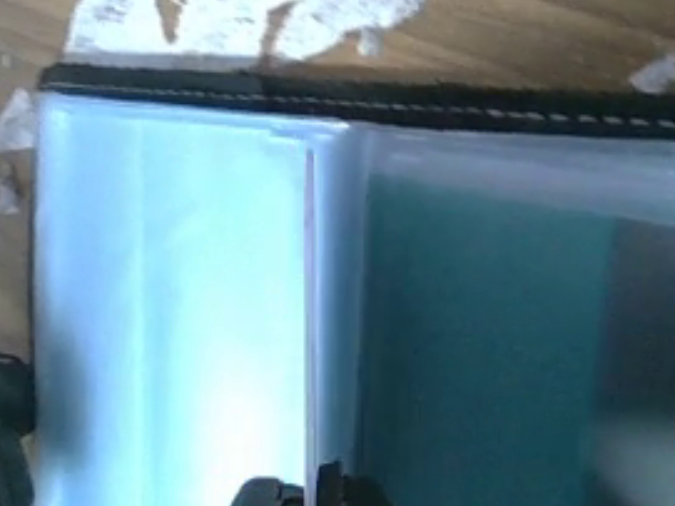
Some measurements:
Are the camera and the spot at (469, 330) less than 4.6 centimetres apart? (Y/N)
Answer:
N
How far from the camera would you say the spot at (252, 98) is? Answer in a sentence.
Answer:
In camera coordinates, the spot at (252, 98) has a depth of 14.5 centimetres.
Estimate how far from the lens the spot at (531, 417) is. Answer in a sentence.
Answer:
The spot at (531, 417) has a depth from the camera of 10.6 centimetres.
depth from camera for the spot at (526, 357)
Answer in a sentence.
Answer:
As far as I can tell, the spot at (526, 357) is 10.6 centimetres from the camera.
